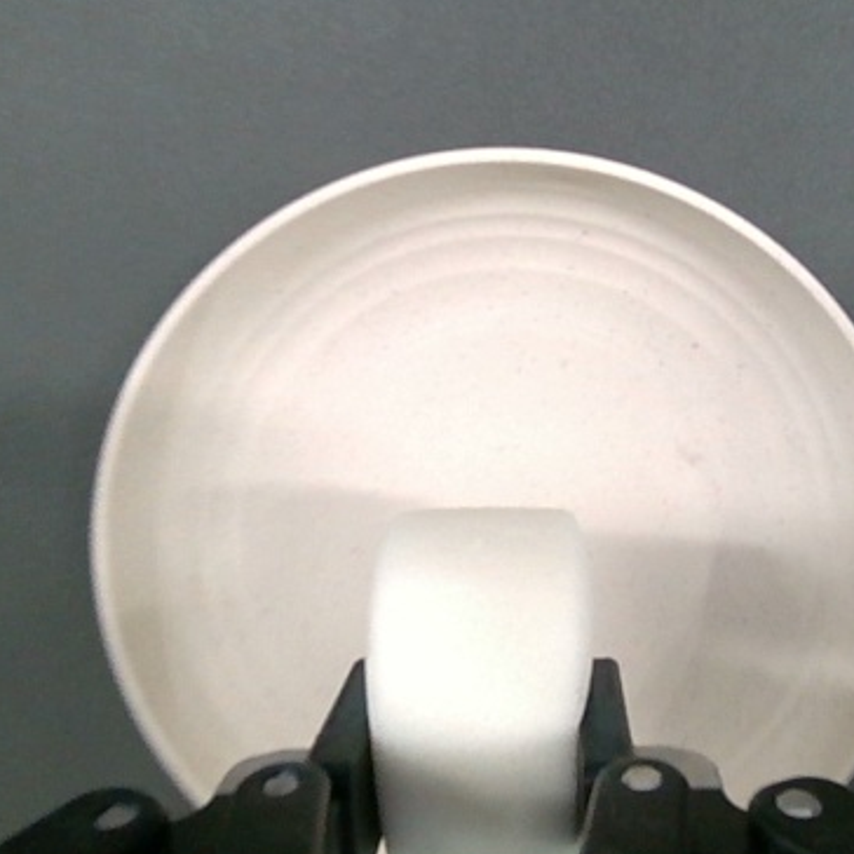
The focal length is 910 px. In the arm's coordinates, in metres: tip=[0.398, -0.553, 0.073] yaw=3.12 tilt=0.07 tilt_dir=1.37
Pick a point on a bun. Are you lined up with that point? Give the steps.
Bun: at (479, 690)
Where the gripper would land: (487, 750)
Error right in the image ~ 0.002 m
Error up in the image ~ 0.021 m
Image right, in the arm's axes = (cos(yaw), sin(yaw)) = (cos(3.12), sin(3.12)) = (-1.000, 0.022)
Image up, in the arm's axes = (-sin(yaw), cos(yaw)) = (-0.022, -1.000)
Move = error right * image right + error up * image up = 0.002 * (-1.000, 0.022) + 0.021 * (-0.022, -1.000) = (-0.002, -0.021) m
Goal = tip + move = (0.398, -0.553) + (-0.002, -0.021) = (0.396, -0.574) m
Distance to move = sqrt((-0.002)**2 + (-0.021)**2) = 0.021 m
Lined up (within 0.02 m)? 0.021 >= 0.02, so no
